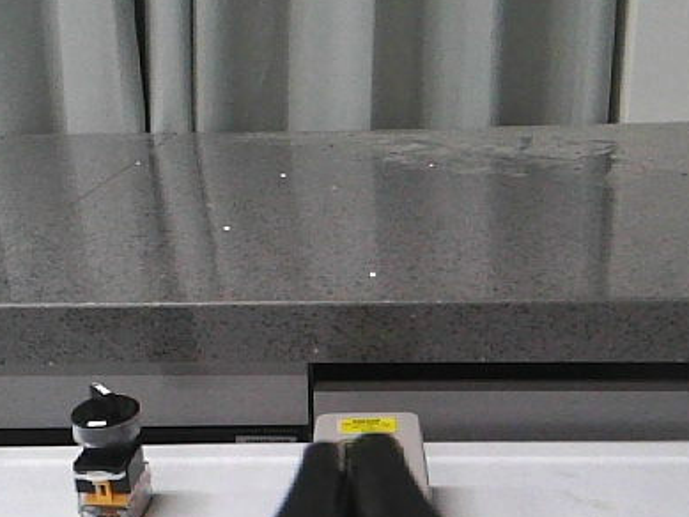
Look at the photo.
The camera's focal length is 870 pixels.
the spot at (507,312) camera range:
50.8 cm.
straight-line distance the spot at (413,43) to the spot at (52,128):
49.0 cm.
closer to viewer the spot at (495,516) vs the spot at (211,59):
The spot at (495,516).
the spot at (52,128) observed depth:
116.3 cm.
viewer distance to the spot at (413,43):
113.6 cm.
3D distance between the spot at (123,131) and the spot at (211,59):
14.9 cm.
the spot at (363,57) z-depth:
109.9 cm.
